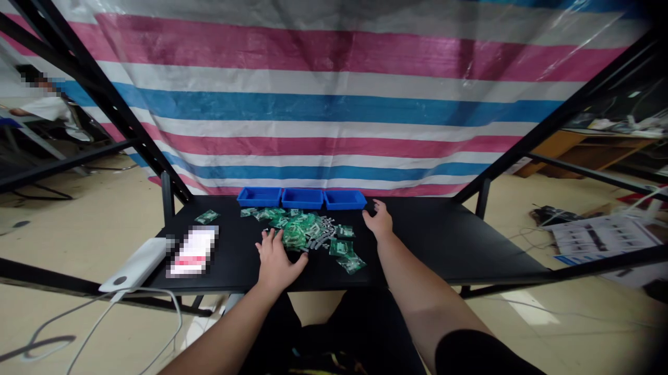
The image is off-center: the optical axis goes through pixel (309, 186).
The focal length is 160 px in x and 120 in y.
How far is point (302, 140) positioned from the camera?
0.466 m

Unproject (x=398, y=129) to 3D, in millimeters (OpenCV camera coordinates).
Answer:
(254, -217, 467)

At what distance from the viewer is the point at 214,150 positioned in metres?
0.470

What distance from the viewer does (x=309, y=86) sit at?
0.368 metres

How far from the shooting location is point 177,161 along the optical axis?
0.608m

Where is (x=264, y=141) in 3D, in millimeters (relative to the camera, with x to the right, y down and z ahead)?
(-127, -170, 460)

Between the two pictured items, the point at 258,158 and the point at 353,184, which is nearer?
the point at 258,158

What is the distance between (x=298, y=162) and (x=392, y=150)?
11.93 inches

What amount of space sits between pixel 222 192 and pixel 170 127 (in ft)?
1.083

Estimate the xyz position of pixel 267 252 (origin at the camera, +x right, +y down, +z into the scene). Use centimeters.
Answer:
(-9.9, 20.8, 39.2)

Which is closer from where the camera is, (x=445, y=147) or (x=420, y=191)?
(x=445, y=147)

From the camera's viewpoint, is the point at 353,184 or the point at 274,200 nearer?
the point at 274,200

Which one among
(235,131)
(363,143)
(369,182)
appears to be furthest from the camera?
(369,182)

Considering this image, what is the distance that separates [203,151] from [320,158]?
0.350 meters

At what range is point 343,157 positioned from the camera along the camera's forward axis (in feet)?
1.748

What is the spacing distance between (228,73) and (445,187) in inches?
35.32

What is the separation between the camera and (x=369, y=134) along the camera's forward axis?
1.557 ft

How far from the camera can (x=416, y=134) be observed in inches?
18.84

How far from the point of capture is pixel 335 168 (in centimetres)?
57.6

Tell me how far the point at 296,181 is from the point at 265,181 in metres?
0.117

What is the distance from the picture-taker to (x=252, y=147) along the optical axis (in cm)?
47.5

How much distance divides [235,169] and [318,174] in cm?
28.6

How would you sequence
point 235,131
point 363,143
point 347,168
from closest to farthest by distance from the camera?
point 235,131
point 363,143
point 347,168
